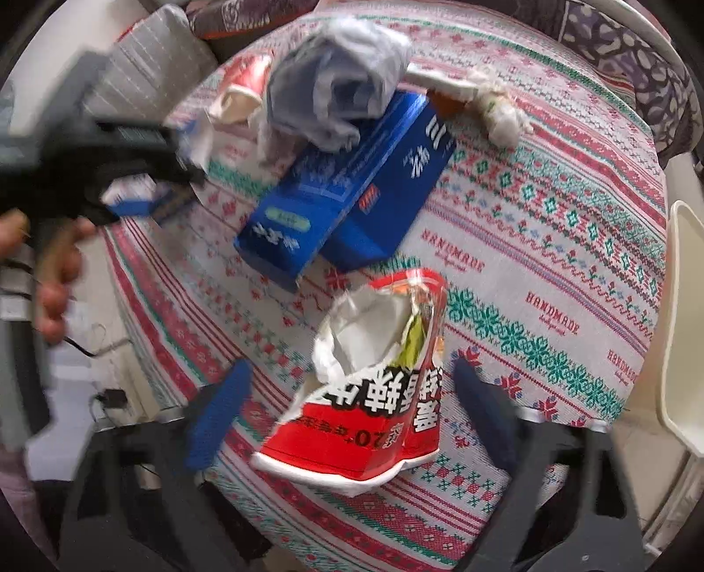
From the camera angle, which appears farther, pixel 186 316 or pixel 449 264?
pixel 186 316

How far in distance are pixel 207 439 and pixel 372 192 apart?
12.8 centimetres

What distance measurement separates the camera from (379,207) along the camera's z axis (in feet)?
0.446

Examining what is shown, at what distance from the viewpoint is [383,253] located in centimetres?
14.7

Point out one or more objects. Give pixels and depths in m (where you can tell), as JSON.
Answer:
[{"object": "white bin", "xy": [681, 330]}, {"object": "large blue box", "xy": [352, 188], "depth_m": 0.128}, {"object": "torn red snack bag", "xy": [374, 396], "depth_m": 0.085}]

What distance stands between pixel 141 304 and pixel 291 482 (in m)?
0.202

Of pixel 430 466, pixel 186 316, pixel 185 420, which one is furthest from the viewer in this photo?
pixel 186 316

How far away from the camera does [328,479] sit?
0.071 metres

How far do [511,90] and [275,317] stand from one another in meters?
0.279

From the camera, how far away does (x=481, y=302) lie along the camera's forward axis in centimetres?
13.6

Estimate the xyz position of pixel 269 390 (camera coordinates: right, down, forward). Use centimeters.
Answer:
(-5.0, 6.2, 15.0)

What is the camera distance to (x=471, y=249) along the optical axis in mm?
145

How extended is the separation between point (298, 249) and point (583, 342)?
168 mm

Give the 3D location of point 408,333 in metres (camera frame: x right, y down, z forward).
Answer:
(0.019, 0.016, 0.092)

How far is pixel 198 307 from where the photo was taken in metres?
0.177

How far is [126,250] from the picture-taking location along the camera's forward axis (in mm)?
226

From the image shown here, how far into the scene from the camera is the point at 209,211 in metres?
0.202
